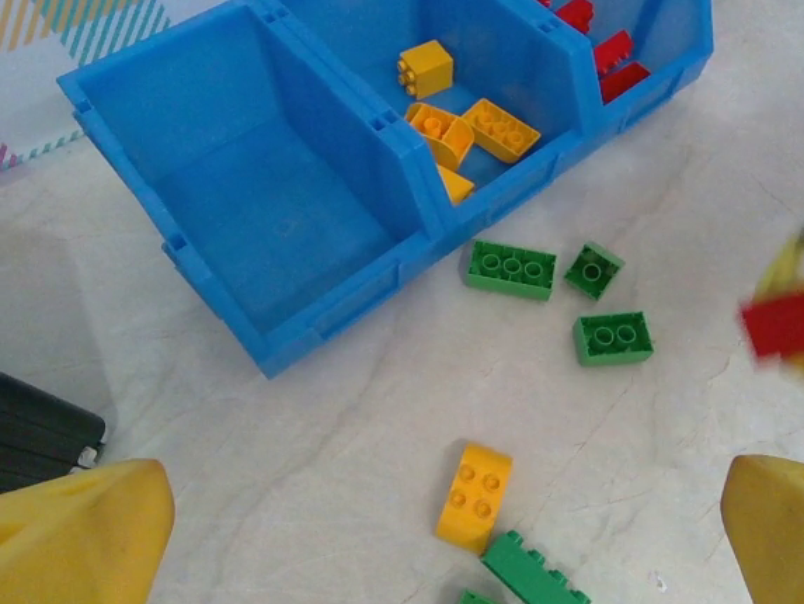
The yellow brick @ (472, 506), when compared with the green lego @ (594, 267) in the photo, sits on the left.
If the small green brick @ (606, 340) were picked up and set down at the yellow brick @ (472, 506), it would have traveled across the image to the left.
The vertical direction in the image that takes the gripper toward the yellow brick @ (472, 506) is down.
